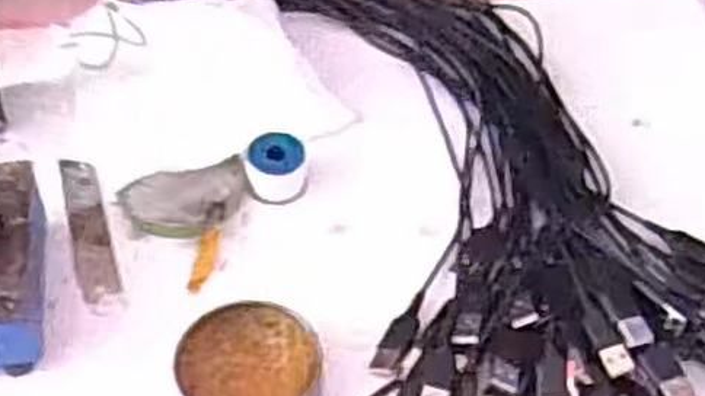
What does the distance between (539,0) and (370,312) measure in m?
0.261

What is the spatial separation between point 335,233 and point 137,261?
3.93 inches

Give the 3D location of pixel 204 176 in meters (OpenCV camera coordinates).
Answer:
(-0.078, -0.011, 0.560)

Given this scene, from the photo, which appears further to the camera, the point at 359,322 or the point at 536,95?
the point at 536,95

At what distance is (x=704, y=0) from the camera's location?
0.670 m

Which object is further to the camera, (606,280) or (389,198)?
(389,198)

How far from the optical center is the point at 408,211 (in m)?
0.551

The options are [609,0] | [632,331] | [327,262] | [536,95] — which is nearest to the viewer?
[632,331]

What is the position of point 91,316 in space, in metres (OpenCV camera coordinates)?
(-0.124, 0.056, 0.508)

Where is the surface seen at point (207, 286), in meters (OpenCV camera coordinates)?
(-0.071, 0.043, 0.520)

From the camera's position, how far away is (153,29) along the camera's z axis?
0.609 meters

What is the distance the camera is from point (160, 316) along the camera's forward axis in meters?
0.508

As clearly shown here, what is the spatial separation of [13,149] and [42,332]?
0.400 ft

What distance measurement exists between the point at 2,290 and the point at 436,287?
19.7 cm

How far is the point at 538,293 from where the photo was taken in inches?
19.48

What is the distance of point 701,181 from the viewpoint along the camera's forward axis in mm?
561

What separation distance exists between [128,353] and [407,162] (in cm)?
17.8

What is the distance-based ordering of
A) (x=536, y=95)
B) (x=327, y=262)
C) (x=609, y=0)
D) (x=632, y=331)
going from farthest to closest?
(x=609, y=0) → (x=536, y=95) → (x=327, y=262) → (x=632, y=331)

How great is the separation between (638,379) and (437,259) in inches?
4.54

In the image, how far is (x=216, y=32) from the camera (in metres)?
0.605

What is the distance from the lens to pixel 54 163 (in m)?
0.569

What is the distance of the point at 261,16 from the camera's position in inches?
24.09
